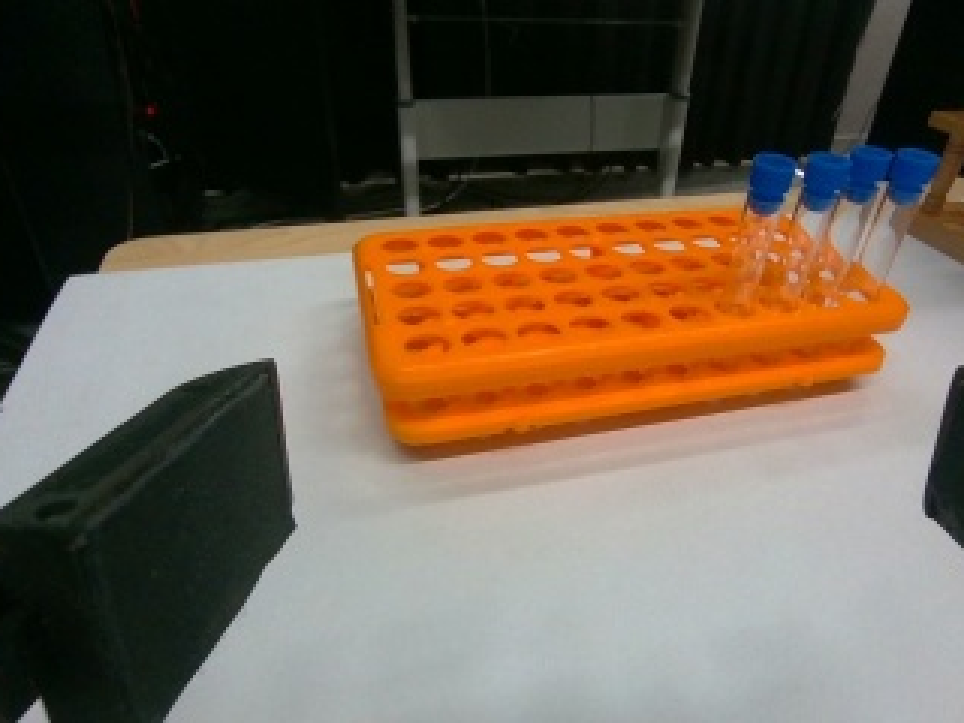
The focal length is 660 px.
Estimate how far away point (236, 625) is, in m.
0.206
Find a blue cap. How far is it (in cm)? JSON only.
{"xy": [772, 170], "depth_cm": 24.3}
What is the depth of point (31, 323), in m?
1.242
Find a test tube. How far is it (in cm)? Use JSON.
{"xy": [914, 164], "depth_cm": 26.2}
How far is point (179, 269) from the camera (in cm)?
39.2
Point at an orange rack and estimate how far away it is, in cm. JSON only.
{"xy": [543, 323], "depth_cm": 27.3}
